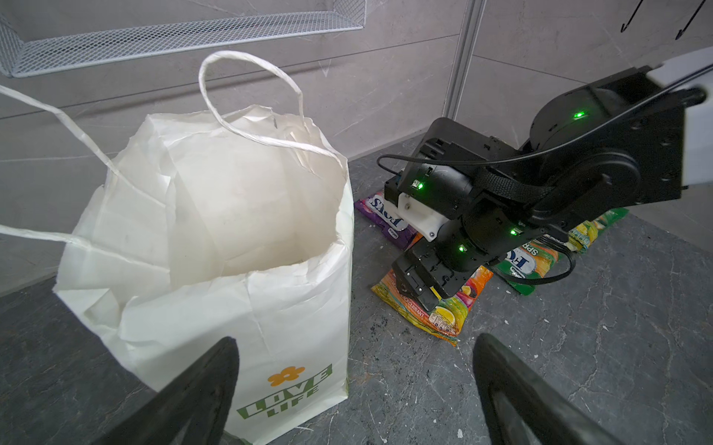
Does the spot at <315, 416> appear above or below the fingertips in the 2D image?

below

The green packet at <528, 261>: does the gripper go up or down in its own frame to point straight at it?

down

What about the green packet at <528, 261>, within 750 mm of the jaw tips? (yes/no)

yes

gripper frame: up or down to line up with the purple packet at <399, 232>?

down

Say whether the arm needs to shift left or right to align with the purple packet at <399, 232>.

right

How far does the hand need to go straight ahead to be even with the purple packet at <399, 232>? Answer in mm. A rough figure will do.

331 mm

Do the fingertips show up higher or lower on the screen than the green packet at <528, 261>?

lower

